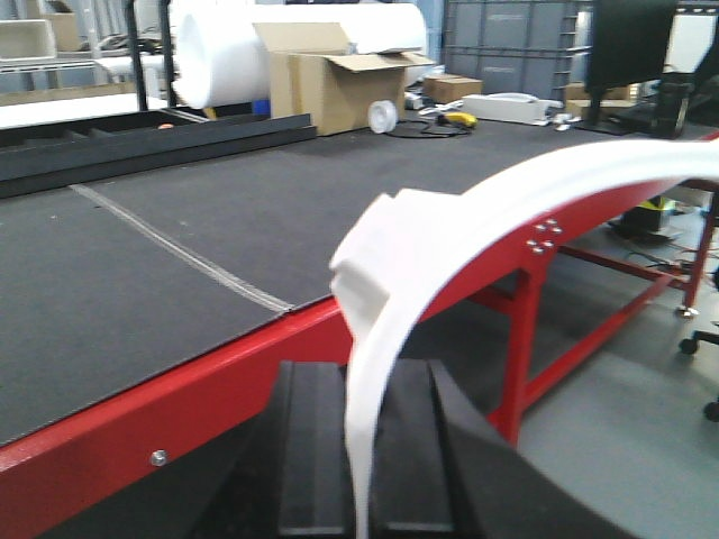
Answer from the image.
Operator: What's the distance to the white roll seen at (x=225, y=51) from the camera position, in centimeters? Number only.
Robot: 178.9
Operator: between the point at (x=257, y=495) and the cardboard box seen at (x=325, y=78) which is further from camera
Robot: cardboard box seen at (x=325, y=78)
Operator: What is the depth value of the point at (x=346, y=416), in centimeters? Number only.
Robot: 9.6
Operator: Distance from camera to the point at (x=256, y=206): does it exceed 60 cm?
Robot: yes
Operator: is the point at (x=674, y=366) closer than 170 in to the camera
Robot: yes
